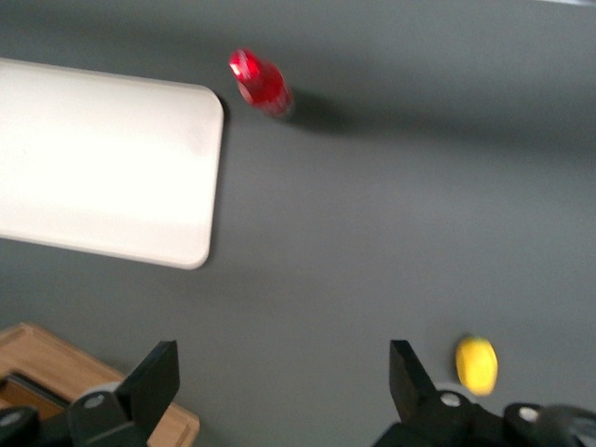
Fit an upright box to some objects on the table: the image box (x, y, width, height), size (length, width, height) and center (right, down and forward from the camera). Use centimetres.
red bottle: [229, 48, 65, 69]; [4.8, 4.4, 18.7]; [-3.5, -15.3, 42.5] cm

